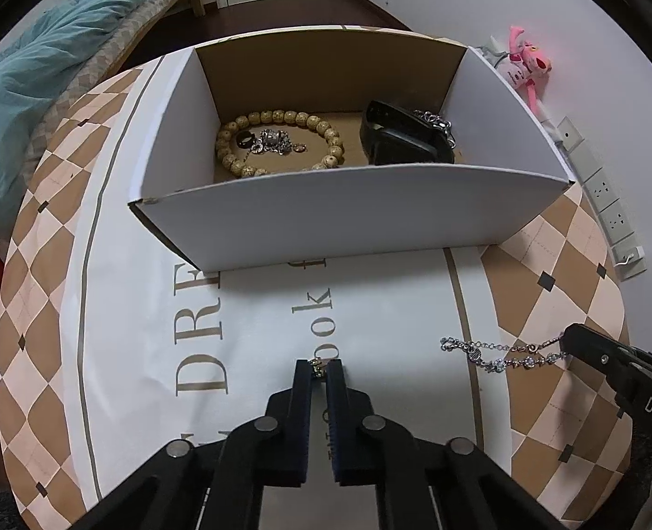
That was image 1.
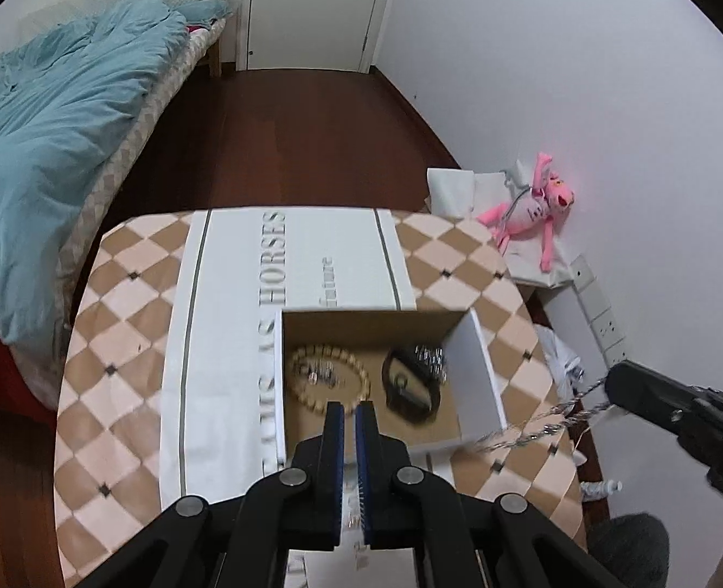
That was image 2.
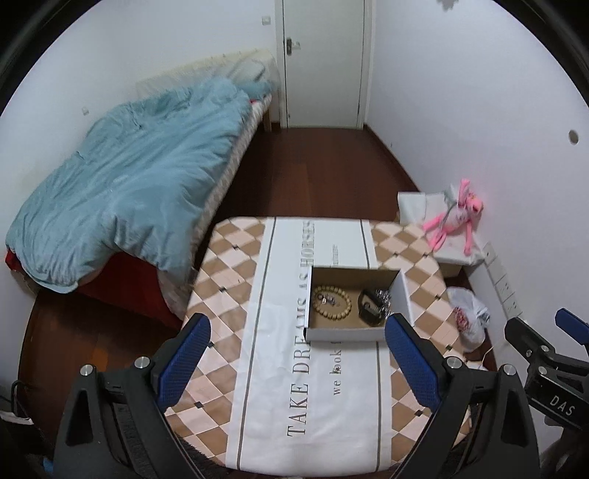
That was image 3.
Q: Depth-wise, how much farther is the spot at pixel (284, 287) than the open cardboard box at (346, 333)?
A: 4.7 inches more distance.
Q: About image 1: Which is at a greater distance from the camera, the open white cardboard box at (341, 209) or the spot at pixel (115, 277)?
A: It's the spot at pixel (115, 277).
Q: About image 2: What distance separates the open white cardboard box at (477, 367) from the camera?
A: I'd say 11.2 inches.
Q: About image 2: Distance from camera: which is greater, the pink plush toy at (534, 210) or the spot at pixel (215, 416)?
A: the pink plush toy at (534, 210)
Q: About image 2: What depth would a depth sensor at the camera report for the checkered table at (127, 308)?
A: 11.9 inches, roughly.
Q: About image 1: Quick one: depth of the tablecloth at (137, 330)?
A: 5.1 inches from the camera.
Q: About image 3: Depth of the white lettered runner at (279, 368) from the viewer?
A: It's 13.9 inches away.
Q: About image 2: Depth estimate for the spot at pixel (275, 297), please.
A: The camera is 13.7 inches from the spot at pixel (275, 297).
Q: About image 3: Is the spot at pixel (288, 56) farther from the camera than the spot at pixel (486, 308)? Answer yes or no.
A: yes
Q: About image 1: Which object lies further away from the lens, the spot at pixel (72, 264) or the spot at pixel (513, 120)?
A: The spot at pixel (72, 264) is the more distant one.
